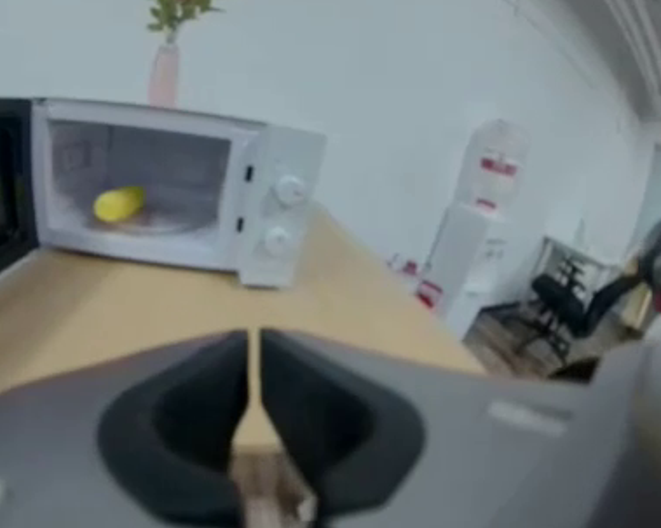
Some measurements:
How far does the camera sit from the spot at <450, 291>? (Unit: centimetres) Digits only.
148.8
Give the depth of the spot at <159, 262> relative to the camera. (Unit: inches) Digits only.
13.8
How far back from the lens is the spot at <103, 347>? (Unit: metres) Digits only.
0.215
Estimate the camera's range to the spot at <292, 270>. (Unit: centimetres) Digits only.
40.8
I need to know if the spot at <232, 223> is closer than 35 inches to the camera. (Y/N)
Y
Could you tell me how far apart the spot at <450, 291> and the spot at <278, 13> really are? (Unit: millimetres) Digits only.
1578
